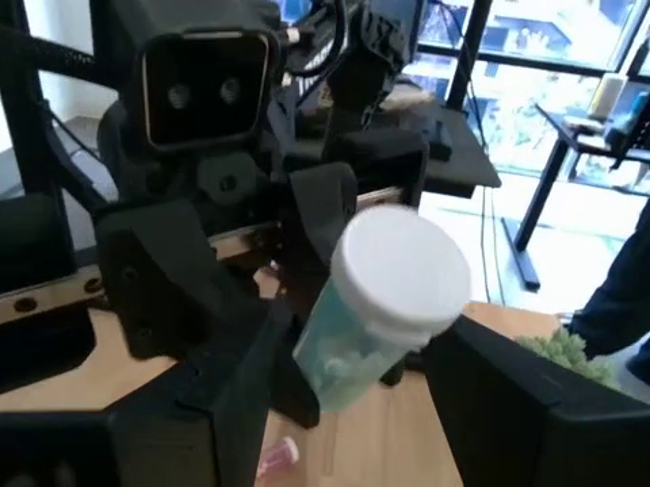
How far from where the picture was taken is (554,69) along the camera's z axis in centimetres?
324.4

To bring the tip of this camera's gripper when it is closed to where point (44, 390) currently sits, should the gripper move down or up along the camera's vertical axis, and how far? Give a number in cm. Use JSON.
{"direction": "down", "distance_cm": 15.6}

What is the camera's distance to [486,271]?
94.24 inches

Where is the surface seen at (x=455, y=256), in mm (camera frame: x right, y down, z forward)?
(25, 2, 85)

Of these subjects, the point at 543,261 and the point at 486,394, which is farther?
the point at 543,261

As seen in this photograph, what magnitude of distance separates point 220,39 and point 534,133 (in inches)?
148.47

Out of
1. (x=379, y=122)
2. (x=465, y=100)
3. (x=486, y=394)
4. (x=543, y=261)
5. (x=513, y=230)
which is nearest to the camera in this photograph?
(x=486, y=394)

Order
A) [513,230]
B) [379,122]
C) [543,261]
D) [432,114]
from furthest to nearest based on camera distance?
1. [513,230]
2. [543,261]
3. [432,114]
4. [379,122]

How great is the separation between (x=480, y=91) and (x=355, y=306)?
3731 mm

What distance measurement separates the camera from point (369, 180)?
193 millimetres

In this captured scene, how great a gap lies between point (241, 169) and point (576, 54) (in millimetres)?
3876

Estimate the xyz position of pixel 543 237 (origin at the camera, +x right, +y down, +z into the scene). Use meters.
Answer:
(1.372, -0.038, 2.788)

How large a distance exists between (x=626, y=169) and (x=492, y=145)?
1009 mm

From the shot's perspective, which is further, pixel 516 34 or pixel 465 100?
pixel 516 34

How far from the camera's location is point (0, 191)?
94.42 inches

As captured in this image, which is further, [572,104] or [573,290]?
[572,104]

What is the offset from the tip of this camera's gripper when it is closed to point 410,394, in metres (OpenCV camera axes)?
(0.105, 0.179, 0.467)

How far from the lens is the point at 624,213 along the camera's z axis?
3.23m

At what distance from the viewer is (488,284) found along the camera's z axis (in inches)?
89.92

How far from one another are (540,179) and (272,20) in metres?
2.57

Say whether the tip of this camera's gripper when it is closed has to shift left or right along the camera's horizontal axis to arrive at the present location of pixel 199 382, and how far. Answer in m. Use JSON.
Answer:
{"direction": "left", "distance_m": 0.026}

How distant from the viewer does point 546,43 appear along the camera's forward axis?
3273 mm

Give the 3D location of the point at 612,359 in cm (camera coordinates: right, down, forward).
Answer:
(127.2, 51.3, 196.3)

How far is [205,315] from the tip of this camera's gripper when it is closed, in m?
0.04

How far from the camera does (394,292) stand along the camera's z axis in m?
0.08

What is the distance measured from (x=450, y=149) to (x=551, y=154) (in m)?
1.69

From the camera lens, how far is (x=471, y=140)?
102.6 centimetres
